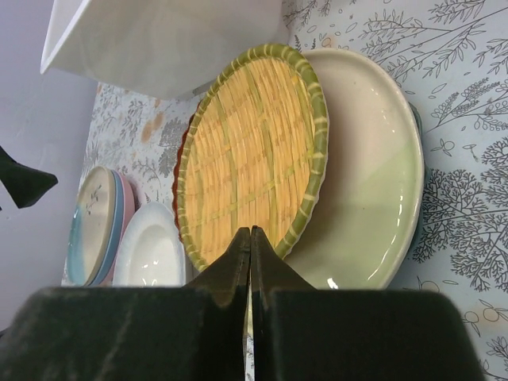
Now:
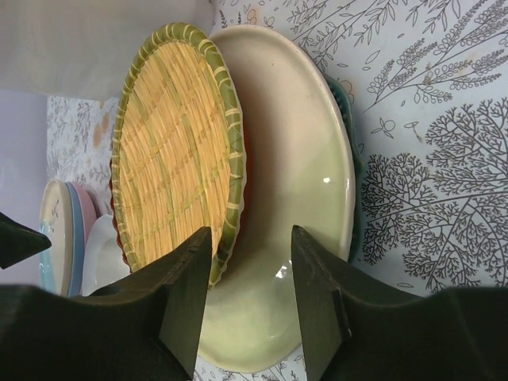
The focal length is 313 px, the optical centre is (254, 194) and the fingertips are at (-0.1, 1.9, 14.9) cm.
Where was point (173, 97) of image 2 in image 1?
[256, 104]
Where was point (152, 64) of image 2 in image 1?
[241, 75]
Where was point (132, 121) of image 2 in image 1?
[210, 120]
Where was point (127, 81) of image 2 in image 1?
[213, 86]
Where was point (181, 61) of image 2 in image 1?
[272, 75]
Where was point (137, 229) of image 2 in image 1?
[196, 215]
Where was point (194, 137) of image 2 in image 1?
[271, 140]
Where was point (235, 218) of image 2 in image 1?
[309, 209]
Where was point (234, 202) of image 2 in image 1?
[312, 194]
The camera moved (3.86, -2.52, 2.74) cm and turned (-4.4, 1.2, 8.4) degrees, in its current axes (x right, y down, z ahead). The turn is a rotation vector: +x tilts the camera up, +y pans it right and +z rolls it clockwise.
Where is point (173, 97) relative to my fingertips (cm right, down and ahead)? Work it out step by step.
In image 1: (256, 104)
Lens distortion: small
Corrected for the turn = (256, 104) rotated by (4.4, -1.2, -8.4) degrees = (234, 79)
Shift in x = 234 − 173 = 61 px
Pixels from centre = 234 − 254 = -20 px
Depth = (focal length × move right − pixels from centre × move ahead) / shift = (313 × 3.86 − (-20) × 2.74) / 61 = (1208.18 − (-54.8)) / 61 = 1262.98 / 61 = 20.7 cm
Right of the camera = (x − centre x) × depth / focal length = (173 − 254) × 20.7 / 313 = -5.4 cm
Down from the camera = (y − centre y) × depth / focal length = (97 − 194) × 20.7 / 313 = -6.4 cm
Offset = (right, down, depth) − fingertips = (-5.4, -6.4, 20.7) − (-0.1, 1.9, 14.9) = (-5.3, -8.3, 5.8) cm
Would closing now pinch that exact spot? no
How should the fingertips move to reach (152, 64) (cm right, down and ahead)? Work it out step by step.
In image 1: (241, 75)
Lens distortion: small
Corrected for the turn = (241, 75) rotated by (4.4, -1.2, -8.4) degrees = (214, 50)
Shift in x = 214 − 152 = 62 px
Pixels from centre = 214 − 254 = -40 px
Depth = (focal length × move right − pixels from centre × move ahead) / shift = (313 × 3.86 − (-40) × 2.74) / 62 = (1208.18 − (-109.6)) / 62 = 1317.78 / 62 = 21.3 cm
Right of the camera = (x − centre x) × depth / focal length = (152 − 254) × 21.3 / 313 = -6.9 cm
Down from the camera = (y − centre y) × depth / focal length = (64 − 194) × 21.3 / 313 = -8.8 cm
Offset = (right, down, depth) − fingertips = (-6.9, -8.8, 21.3) − (-0.1, 1.9, 14.9) = (-6.8, -10.7, 6.4) cm
Would closing now pinch that exact spot? no
